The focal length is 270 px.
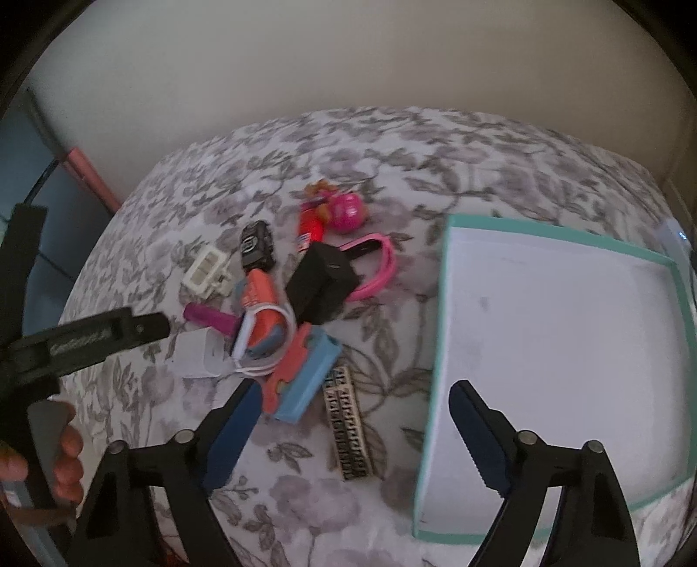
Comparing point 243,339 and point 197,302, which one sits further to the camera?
point 197,302

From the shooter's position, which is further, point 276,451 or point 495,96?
point 495,96

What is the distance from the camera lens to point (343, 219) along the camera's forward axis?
22.5cm

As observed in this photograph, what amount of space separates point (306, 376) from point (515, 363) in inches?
5.67

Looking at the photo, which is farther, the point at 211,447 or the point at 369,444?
the point at 369,444

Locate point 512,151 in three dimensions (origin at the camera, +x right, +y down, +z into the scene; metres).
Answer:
(0.206, -0.201, 0.259)

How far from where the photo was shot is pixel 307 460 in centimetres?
16.7

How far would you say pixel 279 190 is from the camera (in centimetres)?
30.4

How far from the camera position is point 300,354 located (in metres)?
0.175

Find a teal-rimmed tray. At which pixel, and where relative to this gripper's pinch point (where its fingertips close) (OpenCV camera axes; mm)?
[444,305], offset (58, -37, 39)

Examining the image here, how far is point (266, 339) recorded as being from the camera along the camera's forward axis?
0.196 meters

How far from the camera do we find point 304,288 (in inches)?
7.44

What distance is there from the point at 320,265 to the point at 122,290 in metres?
0.382

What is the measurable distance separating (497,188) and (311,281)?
0.216 meters

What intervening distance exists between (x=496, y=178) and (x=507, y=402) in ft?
0.747

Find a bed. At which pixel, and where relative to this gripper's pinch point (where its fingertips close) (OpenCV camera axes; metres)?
(435, 148), offset (0.103, -0.238, 0.155)

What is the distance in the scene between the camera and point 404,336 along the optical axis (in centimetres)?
19.3

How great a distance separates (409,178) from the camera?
0.263 metres

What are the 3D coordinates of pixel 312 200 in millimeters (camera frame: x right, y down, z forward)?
(-40, -104, 246)
